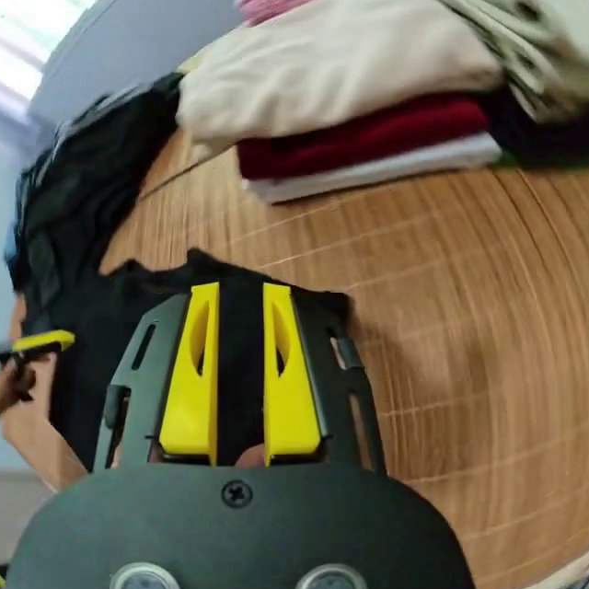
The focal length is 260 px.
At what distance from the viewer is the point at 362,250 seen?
27.7 cm

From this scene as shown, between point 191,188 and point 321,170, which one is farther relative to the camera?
point 191,188

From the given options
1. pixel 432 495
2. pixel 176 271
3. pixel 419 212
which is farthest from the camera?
pixel 176 271

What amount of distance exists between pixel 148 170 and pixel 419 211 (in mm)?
621

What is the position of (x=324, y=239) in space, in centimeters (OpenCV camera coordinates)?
(3.6, -6.4, 29.9)

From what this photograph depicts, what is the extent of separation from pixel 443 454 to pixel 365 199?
0.912 ft

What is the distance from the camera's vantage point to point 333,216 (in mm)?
303

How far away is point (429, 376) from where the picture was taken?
21.3cm

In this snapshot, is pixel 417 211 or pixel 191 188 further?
pixel 191 188

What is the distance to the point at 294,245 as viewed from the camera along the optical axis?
1.019 ft

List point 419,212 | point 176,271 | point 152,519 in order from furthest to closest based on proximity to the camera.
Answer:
point 176,271 → point 419,212 → point 152,519

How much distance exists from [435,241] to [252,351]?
22.2 centimetres

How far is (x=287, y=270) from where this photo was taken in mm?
302

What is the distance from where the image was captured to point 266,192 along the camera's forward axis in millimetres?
309

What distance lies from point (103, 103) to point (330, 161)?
67.3 centimetres

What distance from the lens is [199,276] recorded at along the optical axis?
1.077ft

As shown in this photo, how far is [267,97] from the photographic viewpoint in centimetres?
19.4

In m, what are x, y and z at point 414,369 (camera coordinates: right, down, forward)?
(0.113, 0.067, 0.221)

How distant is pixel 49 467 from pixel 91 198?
74.3 centimetres

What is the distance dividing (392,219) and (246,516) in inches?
11.56

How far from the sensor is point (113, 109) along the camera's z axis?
0.441 metres

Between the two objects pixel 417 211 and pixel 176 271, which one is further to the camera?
pixel 176 271

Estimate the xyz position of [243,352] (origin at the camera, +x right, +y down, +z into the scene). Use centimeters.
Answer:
(-5.1, 6.0, 25.4)
